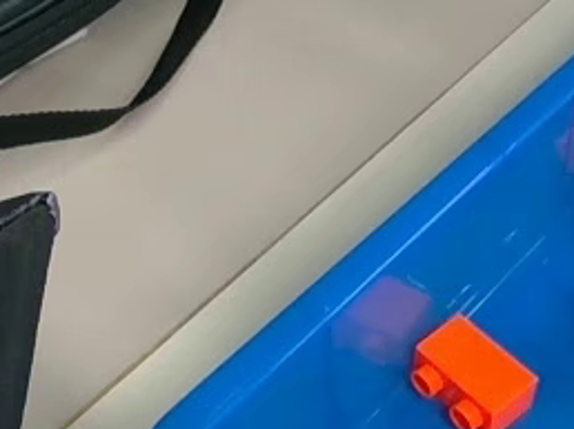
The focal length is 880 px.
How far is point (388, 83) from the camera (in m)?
0.353
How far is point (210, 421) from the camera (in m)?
0.182
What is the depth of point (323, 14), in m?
0.389
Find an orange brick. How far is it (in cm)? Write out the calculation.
Pixel: (463, 367)
Edges: (426, 338), (518, 419)
Apparent span = √((518 − 426)² + (419 − 338)²) = 123 px
Physical span ≈ 3.2 cm
Distance = focal length × physical span ÷ apparent span = 880 × 3.2 ÷ 123 = 22.9 cm
